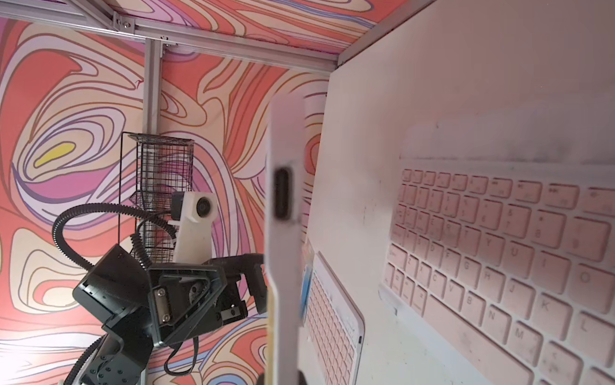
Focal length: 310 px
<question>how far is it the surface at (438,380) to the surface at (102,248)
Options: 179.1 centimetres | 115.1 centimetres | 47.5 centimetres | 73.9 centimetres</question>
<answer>73.9 centimetres</answer>
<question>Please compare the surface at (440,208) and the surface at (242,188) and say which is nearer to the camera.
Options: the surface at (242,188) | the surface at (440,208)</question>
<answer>the surface at (440,208)</answer>
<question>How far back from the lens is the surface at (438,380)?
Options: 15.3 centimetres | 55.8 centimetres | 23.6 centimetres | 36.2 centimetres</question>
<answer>23.6 centimetres</answer>
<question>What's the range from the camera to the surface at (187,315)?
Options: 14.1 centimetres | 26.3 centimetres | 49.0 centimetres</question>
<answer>26.3 centimetres</answer>
